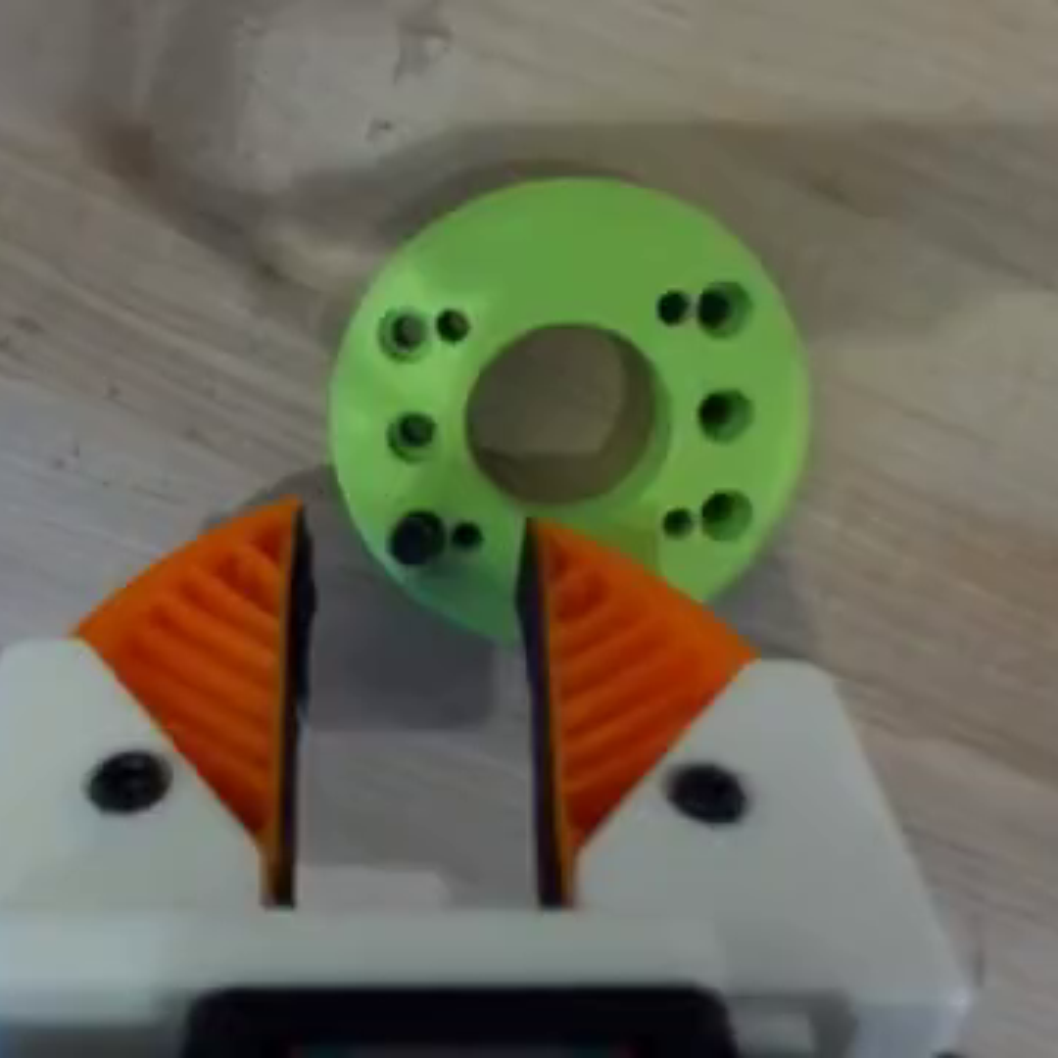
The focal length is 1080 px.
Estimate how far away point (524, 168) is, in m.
0.22
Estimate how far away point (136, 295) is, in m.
0.22
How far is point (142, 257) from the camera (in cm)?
22.3
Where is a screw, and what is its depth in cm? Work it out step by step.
Pixel: (127, 783)
Endpoints: (91, 802), (165, 765)
Size in the image = sqrt((165 - 91)^2 + (802 - 765)^2) = 83 px
Physical size: about 1.1 cm
Distance from the camera = focal length * physical size / size in the image = 1080 * 1.1 / 83 = 14.3 cm
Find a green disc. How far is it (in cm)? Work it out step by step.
Pixel: (598, 254)
Endpoints: (334, 449), (800, 351)
Size in the image = sqrt((800 - 334)^2 + (449 - 351)^2) = 476 px
Physical size: about 9.0 cm
Distance from the camera = focal length * physical size / size in the image = 1080 * 9.0 / 476 = 20.4 cm
